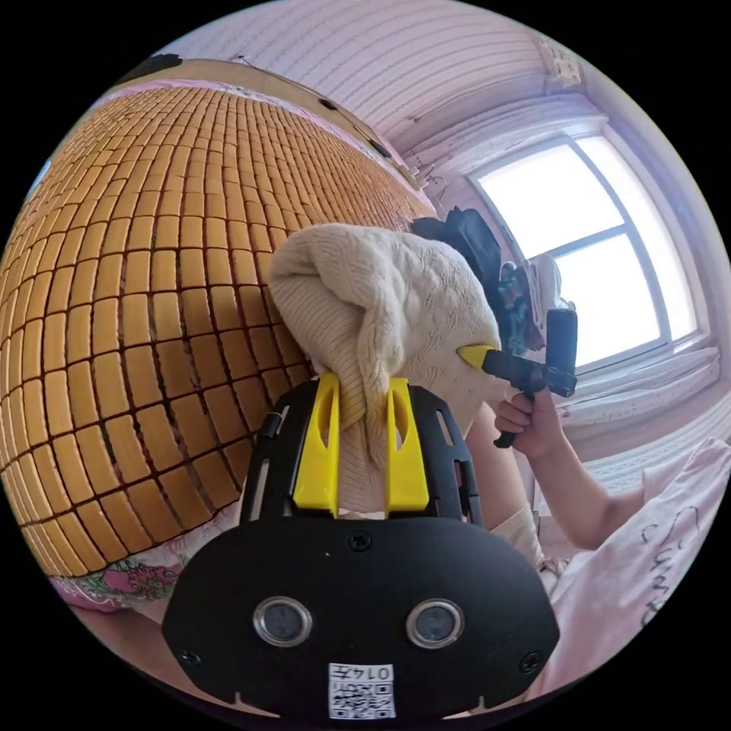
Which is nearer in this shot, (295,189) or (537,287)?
(295,189)

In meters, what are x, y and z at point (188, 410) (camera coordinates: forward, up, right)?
(0.116, -0.026, -0.124)

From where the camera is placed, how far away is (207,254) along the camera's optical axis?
0.135 metres

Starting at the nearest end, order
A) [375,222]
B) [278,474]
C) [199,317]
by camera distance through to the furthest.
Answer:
1. [278,474]
2. [199,317]
3. [375,222]

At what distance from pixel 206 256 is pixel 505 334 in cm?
85.3

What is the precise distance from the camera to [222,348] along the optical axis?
14.3cm

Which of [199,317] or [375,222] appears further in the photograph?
[375,222]

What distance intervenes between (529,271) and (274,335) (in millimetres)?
854

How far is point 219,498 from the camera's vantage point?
0.115 metres

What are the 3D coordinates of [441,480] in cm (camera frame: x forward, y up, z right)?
(6.6, -3.7, 2.6)

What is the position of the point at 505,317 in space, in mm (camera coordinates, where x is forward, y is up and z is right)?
(678, 206, 506)

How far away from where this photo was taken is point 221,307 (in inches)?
5.71

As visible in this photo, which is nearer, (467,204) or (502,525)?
(502,525)

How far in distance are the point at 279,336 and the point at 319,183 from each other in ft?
1.147

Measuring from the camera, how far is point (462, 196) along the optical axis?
139.2cm

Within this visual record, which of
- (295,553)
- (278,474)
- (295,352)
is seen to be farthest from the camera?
(295,352)

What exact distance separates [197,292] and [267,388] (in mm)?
98

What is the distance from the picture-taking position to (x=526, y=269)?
1.960 feet

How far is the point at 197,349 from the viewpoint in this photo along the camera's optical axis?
12.8 centimetres

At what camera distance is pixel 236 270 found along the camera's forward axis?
0.156m

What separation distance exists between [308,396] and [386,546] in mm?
72

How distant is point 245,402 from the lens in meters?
0.149

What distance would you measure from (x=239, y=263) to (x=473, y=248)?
0.685 m
